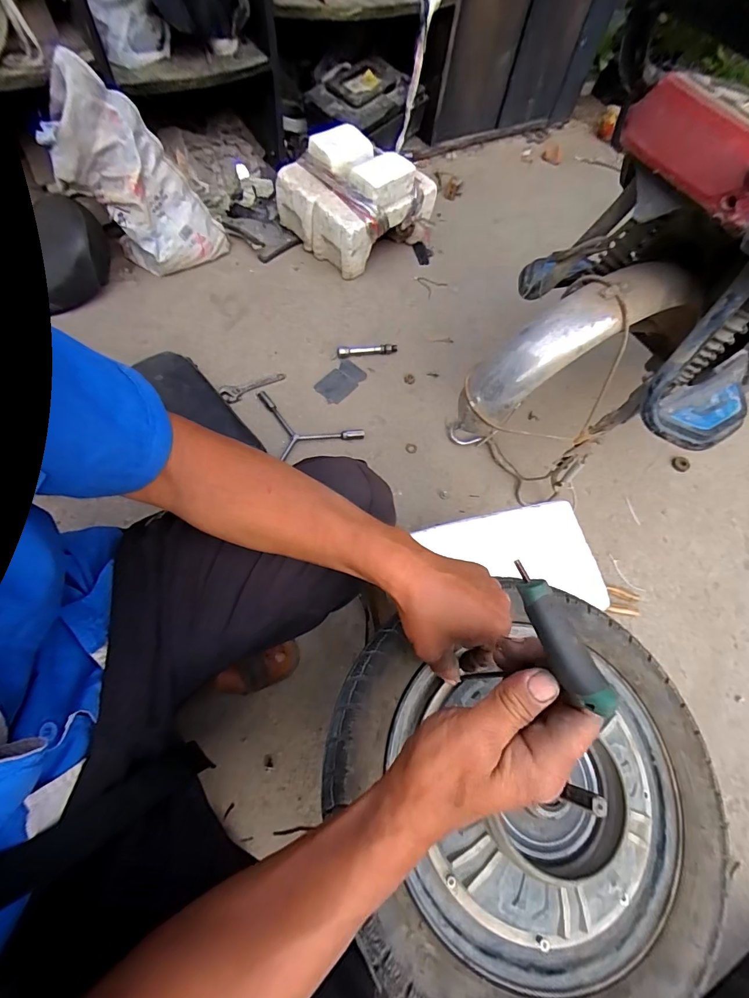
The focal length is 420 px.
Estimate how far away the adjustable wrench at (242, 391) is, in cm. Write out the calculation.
Edges: (220, 395), (284, 379)
Real span across the view ~ 14.8 cm
Span in pixels = sqrt((284 - 220)**2 + (395 - 379)**2) = 66 px
Distance = focal length * real span / span in pixels = 420 * 14.8 / 66 = 94.2 cm
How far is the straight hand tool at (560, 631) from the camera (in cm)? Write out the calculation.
Edges: (515, 561), (609, 721)
Real span across the view ~ 10.6 cm
Span in pixels = sqrt((609 - 515)**2 + (721 - 561)**2) = 186 px
Distance = focal length * real span / span in pixels = 420 * 10.6 / 186 = 23.9 cm
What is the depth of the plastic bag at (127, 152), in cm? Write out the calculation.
Edges: (55, 47), (209, 262)
Real span across the view ~ 57.4 cm
Span in pixels = sqrt((209 - 55)**2 + (262 - 47)**2) = 264 px
Distance = focal length * real span / span in pixels = 420 * 57.4 / 264 = 91.3 cm
